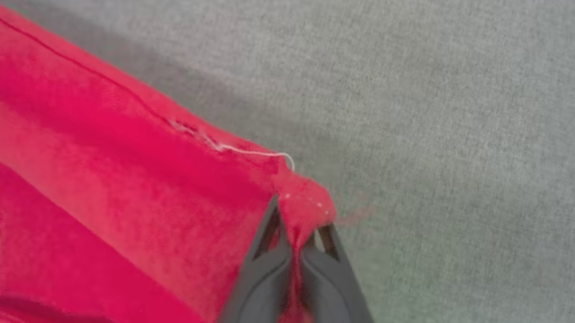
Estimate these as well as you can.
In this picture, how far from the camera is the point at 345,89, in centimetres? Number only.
17.9
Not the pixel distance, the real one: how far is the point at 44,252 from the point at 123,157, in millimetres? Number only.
52
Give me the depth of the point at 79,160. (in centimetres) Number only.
16.6
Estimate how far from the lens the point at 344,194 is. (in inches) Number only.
6.7
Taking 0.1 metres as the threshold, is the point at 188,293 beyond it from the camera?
Yes
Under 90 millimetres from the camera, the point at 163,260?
No
